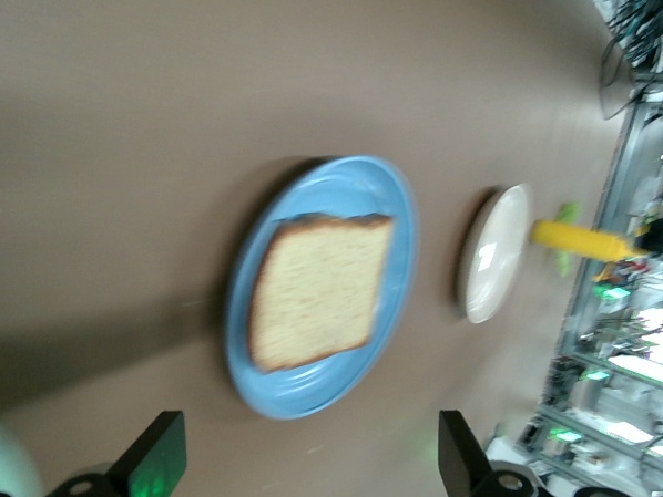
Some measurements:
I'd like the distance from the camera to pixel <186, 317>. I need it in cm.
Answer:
~25.2 cm
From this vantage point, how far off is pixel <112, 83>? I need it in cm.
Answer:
~19.0 cm
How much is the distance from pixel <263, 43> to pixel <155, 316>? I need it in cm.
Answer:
~16.3 cm
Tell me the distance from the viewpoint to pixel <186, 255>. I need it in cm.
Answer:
~24.2 cm
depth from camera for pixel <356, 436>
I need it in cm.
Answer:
~46.7 cm
